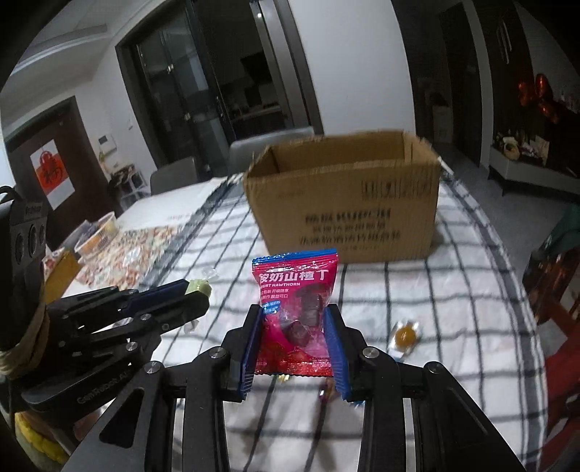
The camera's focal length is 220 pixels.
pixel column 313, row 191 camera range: 24.2 cm.
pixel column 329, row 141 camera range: 33.1 cm.
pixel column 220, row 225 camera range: 50.9 cm.
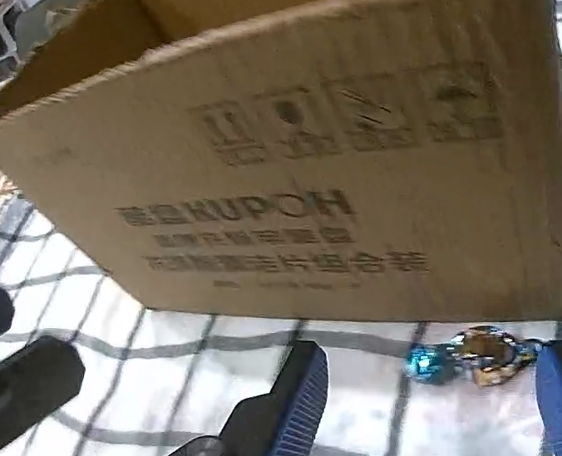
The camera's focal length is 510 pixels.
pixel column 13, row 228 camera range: 49.1 cm.
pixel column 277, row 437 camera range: 8.7 cm.
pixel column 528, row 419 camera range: 16.6 cm.
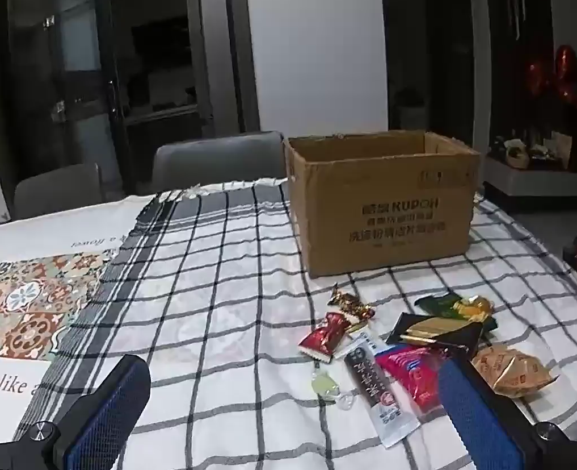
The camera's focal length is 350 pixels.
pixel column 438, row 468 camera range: 19.6 cm.
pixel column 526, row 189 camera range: 208.2 cm.
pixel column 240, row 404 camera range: 27.6 cm.
